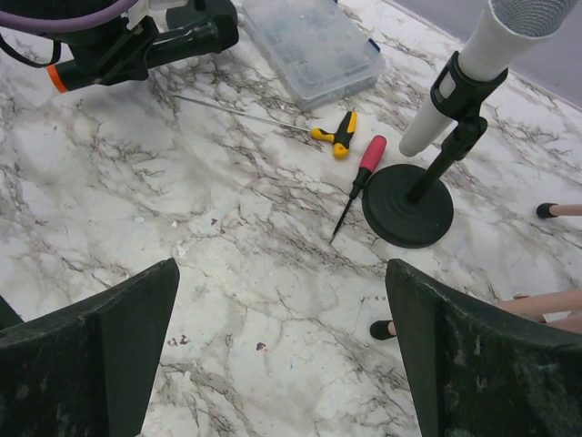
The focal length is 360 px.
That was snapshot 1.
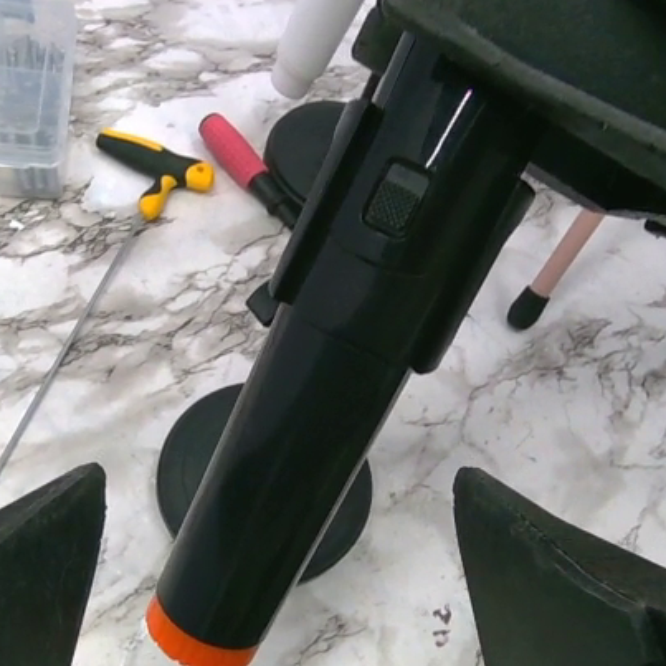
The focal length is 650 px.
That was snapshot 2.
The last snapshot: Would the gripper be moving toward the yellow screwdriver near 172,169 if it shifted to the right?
no

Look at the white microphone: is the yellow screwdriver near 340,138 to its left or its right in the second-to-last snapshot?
left

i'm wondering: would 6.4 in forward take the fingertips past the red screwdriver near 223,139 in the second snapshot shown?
no

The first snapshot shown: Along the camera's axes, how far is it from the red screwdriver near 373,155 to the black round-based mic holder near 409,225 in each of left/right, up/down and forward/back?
right: 1.4 in, then down: 3.5 in, then back: 1.4 in

